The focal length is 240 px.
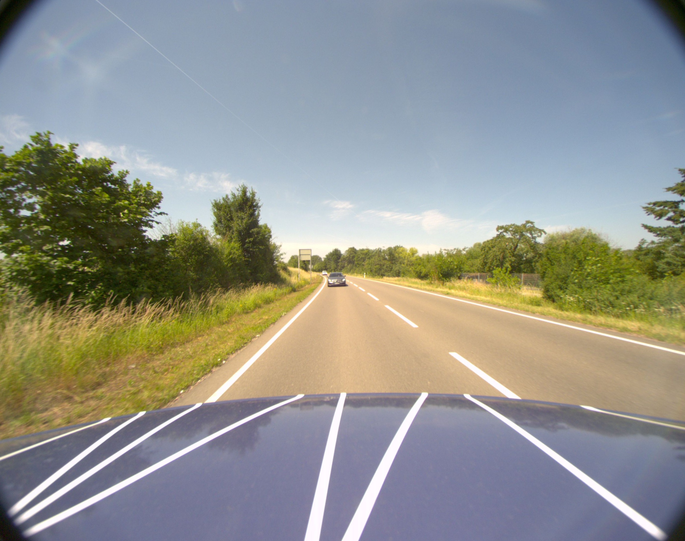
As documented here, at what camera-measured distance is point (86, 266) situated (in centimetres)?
643

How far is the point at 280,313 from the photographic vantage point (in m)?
9.95

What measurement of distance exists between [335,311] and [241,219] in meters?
11.1

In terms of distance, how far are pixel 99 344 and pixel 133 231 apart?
4.72 meters

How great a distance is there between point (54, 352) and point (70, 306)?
2.73 m

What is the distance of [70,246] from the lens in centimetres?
692

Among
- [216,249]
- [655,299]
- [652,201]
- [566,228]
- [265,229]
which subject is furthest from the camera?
[566,228]

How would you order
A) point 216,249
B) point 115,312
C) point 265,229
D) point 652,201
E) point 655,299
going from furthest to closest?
1. point 652,201
2. point 265,229
3. point 216,249
4. point 655,299
5. point 115,312

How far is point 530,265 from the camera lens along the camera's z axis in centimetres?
2715

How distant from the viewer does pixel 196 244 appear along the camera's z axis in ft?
37.2

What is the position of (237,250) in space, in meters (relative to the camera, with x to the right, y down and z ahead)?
(-7.17, -1.54, 16.28)

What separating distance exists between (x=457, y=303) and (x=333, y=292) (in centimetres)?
1045

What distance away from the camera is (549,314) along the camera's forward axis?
8.06 meters

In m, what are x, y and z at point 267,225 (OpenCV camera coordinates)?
(-7.10, -4.36, 22.23)

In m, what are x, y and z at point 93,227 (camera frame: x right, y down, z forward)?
(-7.25, -1.32, 6.95)

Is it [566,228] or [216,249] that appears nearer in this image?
[216,249]

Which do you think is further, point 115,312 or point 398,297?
point 398,297

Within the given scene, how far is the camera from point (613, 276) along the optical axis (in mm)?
9022

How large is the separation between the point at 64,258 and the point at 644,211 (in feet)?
154

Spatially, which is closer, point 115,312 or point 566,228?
point 115,312

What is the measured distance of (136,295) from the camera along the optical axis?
6777 mm

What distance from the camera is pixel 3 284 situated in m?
4.84

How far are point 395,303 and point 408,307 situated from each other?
1410 millimetres
